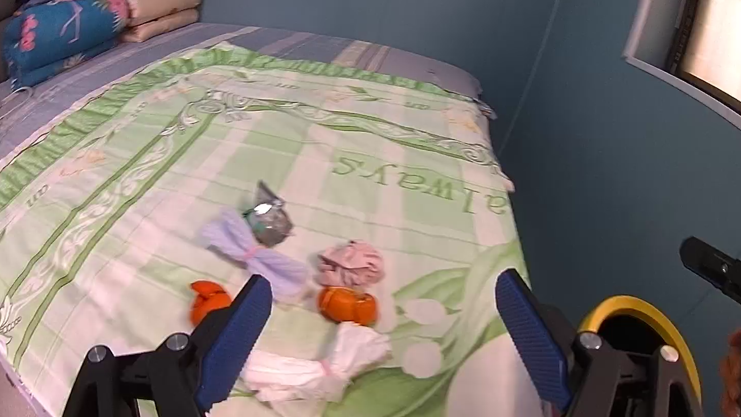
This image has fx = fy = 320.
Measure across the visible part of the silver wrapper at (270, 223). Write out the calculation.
Physical size ≈ 7.1 cm
Opposite edges: (254, 195), (281, 242)
Apparent size = √((281 - 254)² + (242 - 195)²) = 54 px
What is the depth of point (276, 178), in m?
0.506
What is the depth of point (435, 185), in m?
0.575
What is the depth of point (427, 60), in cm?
150.7
